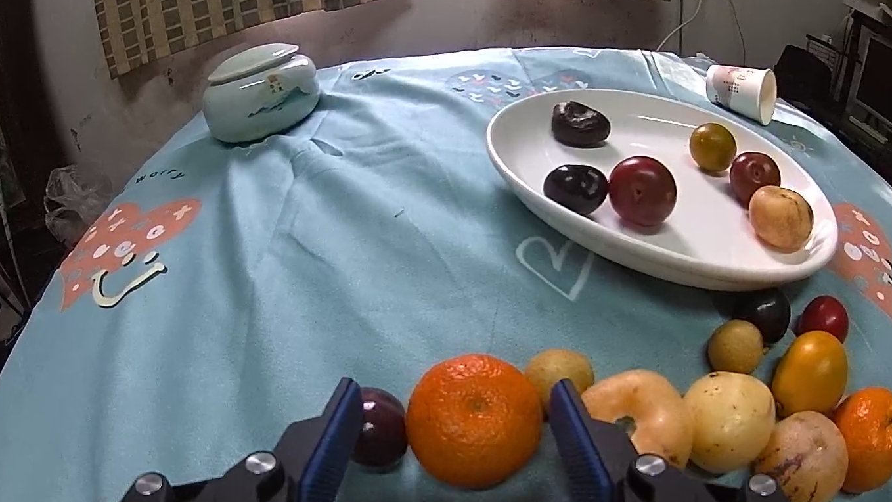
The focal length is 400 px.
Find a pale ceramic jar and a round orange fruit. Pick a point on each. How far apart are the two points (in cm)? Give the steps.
Pale ceramic jar: at (266, 89), depth ≈ 33.8 cm
Round orange fruit: at (474, 412), depth ≈ 11.7 cm
Gap in the image plane ≈ 30.1 cm
Depth gap = 33.8 − 11.7 = 22.1 cm
Straight-line distance = √(gap in the image plane² + depth gap²) = √(30.1² + 22.1²) = 37.3 cm
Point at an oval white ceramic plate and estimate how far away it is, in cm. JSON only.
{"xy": [708, 246], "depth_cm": 20.1}
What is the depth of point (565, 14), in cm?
87.7
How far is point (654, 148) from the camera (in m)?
0.293
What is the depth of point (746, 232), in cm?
21.0
